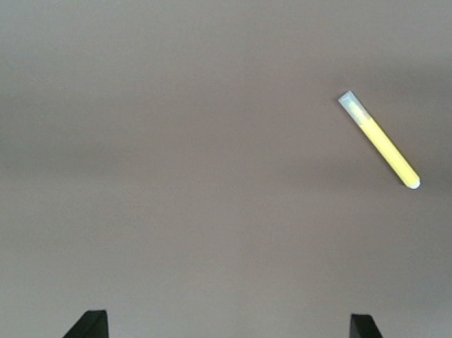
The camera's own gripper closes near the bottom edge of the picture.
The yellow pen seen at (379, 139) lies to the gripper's right.
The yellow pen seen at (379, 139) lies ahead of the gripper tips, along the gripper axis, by 29 cm.
